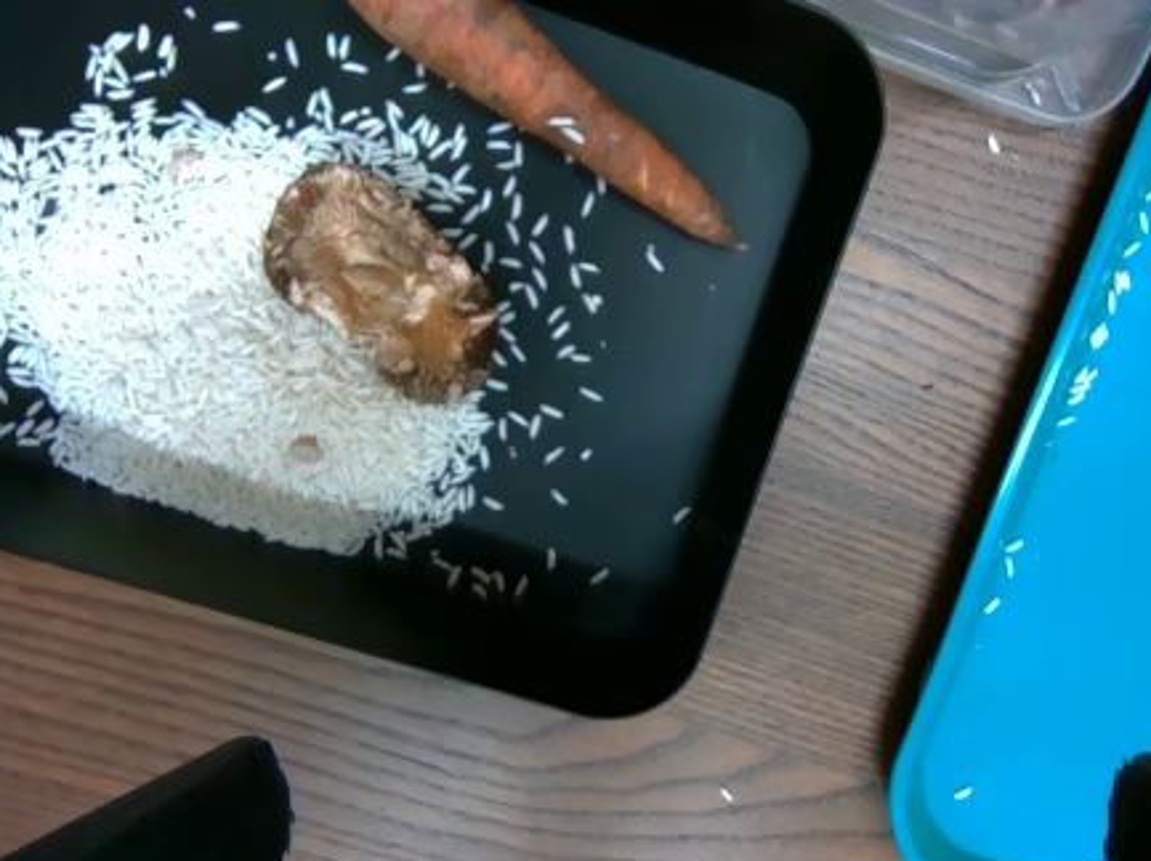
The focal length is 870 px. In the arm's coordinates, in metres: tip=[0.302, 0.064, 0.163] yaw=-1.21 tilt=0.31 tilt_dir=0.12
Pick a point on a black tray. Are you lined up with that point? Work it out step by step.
Black tray: at (742, 78)
Going straight down, the gripper lands at: (655, 508)
Error right in the image ≈ 0.024 m
Error up in the image ≈ 0.122 m
Image right, in the arm's axes = (cos(yaw), sin(yaw)) = (cos(-1.21), sin(-1.21)) = (0.353, -0.936)
Image up, in the arm's axes = (-sin(yaw), cos(yaw)) = (0.936, 0.353)
Move = error right × image right + error up × image up = 0.024 × (0.353, -0.936) + 0.122 × (0.936, 0.353) = (0.123, 0.021) m
New position = tip + move = (0.302, 0.064) + (0.123, 0.021) = (0.425, 0.085) m
Length of the move = √(0.123² + 0.021²) = 0.125 m
Lined up (within 0.02 m)? 0.125 ≥ 0.02, so no
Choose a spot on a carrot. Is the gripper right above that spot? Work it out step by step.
Carrot: at (477, 41)
Going straight down, the gripper lands at: (655, 508)
Error right in the image ≈ -0.046 m
Error up in the image ≈ 0.123 m
Image right, in the arm's axes = (cos(yaw), sin(yaw)) = (cos(-1.21), sin(-1.21)) = (0.353, -0.936)
Image up, in the arm's axes = (-sin(yaw), cos(yaw)) = (0.936, 0.353)
Move = error right × image right + error up × image up = -0.046 × (0.353, -0.936) + 0.123 × (0.936, 0.353) = (0.099, 0.086) m
New position = tip + move = (0.302, 0.064) + (0.099, 0.086) = (0.401, 0.150) m
Length of the move = √(0.099² + 0.086²) = 0.131 m
Lined up (within 0.02 m)? 0.131 ≥ 0.02, so no
